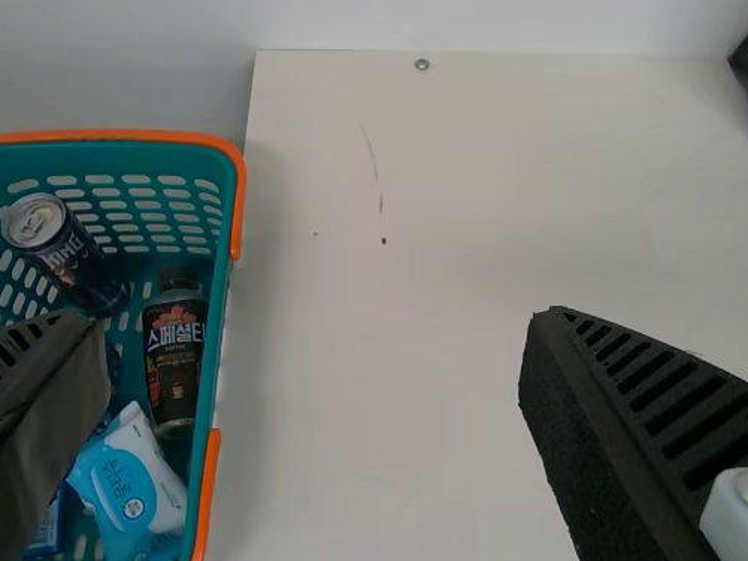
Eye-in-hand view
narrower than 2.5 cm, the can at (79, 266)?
Nope.
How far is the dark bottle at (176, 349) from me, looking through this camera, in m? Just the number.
0.526
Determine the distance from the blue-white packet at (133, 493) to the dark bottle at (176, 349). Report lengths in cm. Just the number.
12.4
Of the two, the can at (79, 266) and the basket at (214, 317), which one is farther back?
can
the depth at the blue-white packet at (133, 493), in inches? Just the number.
19.0
